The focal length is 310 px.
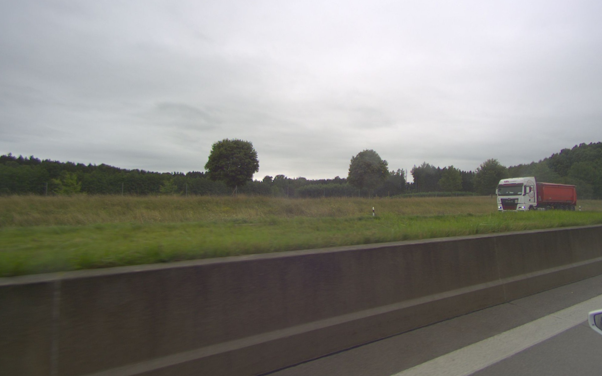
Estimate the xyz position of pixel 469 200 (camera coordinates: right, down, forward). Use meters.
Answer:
(26.12, 1.80, 47.79)

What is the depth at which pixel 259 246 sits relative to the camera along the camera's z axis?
299 cm

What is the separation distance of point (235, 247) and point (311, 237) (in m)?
1.21

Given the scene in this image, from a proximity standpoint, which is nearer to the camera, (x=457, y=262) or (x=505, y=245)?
(x=457, y=262)

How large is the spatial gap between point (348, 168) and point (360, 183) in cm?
292

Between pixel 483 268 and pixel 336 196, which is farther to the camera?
pixel 336 196

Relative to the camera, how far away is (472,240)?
433 centimetres

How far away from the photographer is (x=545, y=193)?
32184 mm

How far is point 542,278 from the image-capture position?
16.3ft

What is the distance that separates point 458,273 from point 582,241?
3.98 metres

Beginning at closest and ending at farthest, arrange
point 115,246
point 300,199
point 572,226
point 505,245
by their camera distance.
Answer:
point 115,246
point 505,245
point 572,226
point 300,199

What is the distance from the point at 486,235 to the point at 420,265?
1.59 meters

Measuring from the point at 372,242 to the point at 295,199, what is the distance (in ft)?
89.8

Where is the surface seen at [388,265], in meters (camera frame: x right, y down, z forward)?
(0.98, 0.83, 3.45)

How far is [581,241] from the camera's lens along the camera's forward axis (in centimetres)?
601

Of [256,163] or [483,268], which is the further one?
[256,163]

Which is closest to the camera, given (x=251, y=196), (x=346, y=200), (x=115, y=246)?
(x=115, y=246)

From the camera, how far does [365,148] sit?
164 feet

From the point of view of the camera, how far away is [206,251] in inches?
110

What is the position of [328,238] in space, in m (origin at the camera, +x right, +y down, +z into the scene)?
(0.32, 0.57, 3.61)

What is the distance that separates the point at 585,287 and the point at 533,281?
43.9 inches

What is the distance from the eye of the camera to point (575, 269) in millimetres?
5617

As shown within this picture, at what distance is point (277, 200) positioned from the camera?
103 feet
